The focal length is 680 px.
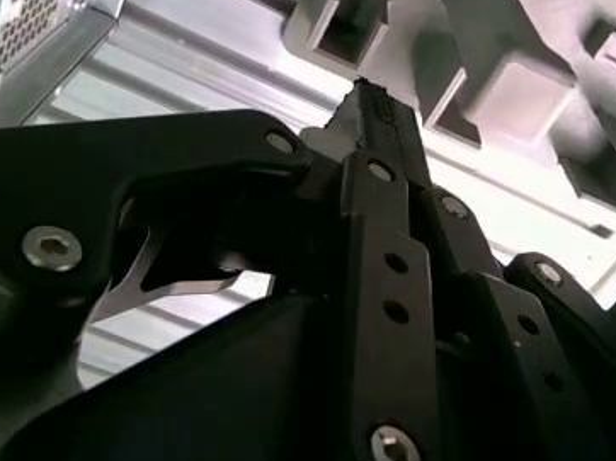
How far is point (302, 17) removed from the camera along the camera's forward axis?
1.107 ft

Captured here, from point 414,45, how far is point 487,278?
0.26 meters

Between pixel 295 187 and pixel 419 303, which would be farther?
pixel 295 187

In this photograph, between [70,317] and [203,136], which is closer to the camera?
[70,317]

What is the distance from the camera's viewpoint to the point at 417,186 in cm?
13.2

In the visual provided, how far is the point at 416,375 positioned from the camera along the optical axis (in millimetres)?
79

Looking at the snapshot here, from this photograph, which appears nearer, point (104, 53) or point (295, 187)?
point (295, 187)

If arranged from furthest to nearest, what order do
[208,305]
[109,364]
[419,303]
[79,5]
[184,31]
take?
[109,364] > [208,305] > [184,31] > [79,5] > [419,303]

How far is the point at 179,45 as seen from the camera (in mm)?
356

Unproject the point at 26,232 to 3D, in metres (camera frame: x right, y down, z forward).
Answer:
(-0.032, 0.000, 0.078)

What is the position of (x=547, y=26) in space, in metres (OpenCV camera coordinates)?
(0.120, -0.103, 0.328)

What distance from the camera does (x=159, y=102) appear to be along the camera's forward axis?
1.239 feet

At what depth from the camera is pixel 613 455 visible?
0.264ft

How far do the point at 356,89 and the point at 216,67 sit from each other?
218 mm

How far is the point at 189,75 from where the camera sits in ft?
1.20

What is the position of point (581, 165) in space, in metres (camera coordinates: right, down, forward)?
(0.154, -0.036, 0.374)

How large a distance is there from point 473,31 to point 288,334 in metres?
0.20

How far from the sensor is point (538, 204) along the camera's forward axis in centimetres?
40.4

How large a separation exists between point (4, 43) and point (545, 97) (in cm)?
16.3

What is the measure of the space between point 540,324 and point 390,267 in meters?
0.03

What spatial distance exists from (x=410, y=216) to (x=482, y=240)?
0.01 metres

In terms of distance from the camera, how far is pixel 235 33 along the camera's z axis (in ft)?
1.15

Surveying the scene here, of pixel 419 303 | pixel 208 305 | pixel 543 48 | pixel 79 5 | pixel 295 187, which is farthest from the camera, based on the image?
pixel 208 305
